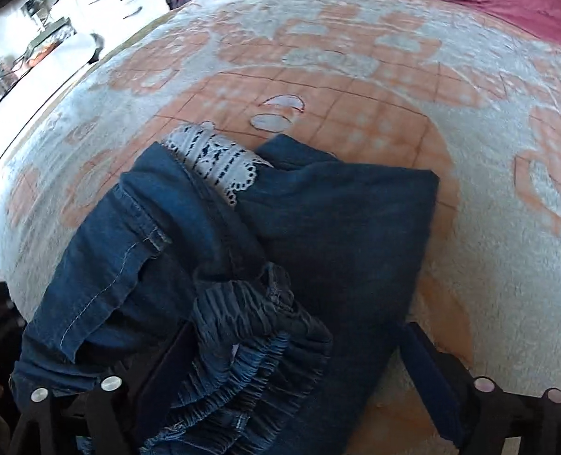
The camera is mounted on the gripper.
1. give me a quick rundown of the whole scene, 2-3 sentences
A dark blue denim-like garment lies bunched and partly folded on a pale cloth with an orange-brown pattern. A strip of white lace-like trim shows near its top edge, and black gripper fingers come in from the bottom of the view. There's a bit of pinkish-red fabric in the top right corner and some clutter at the top left.
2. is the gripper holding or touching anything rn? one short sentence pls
The left finger looks to be touching the dark blue garment, but it isn't clearly gripped.
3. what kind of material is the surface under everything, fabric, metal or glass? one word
Fabric
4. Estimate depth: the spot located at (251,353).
About 97 mm.
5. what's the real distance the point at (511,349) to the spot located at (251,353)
About 127 mm.
